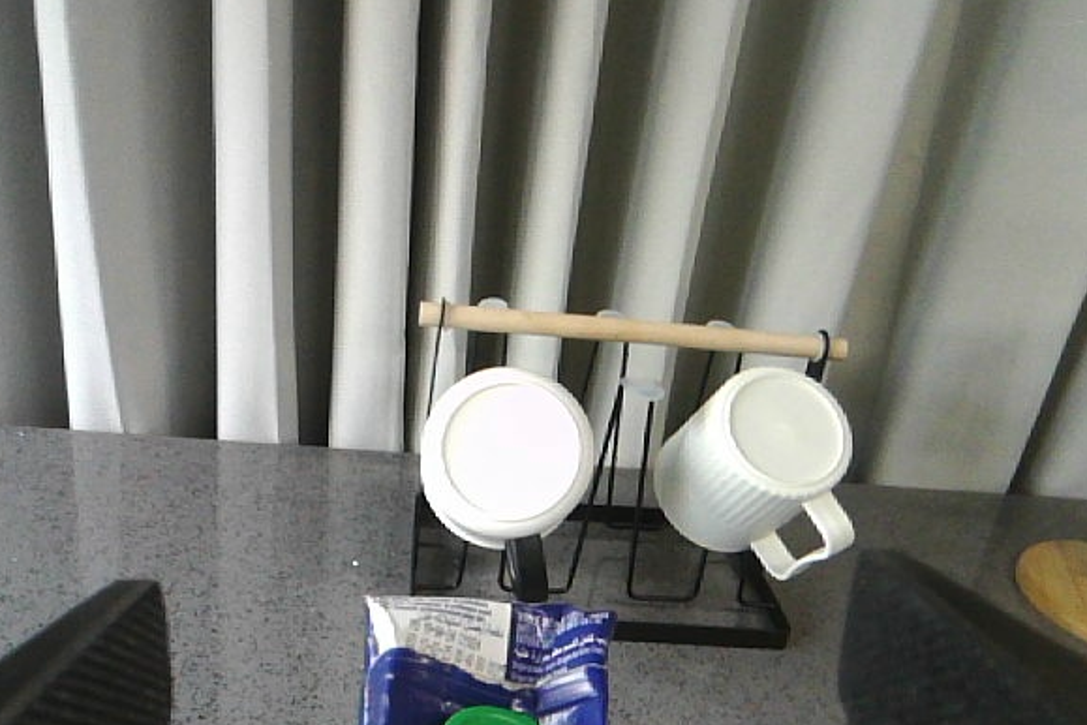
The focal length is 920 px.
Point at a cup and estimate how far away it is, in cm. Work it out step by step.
Location: (763, 451)
Edge pixels: (701, 409), (841, 550)
Apparent size = sqrt((841 - 701)^2 + (550 - 409)^2) = 199 px
Real size: about 10.0 cm
Distance from the camera = focal length * real size / apparent size = 920 * 10.0 / 199 = 46.2 cm
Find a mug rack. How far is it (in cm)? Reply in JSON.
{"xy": [701, 596], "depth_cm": 58.2}
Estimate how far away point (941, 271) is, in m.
0.699
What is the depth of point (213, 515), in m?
0.609
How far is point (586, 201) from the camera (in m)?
0.668
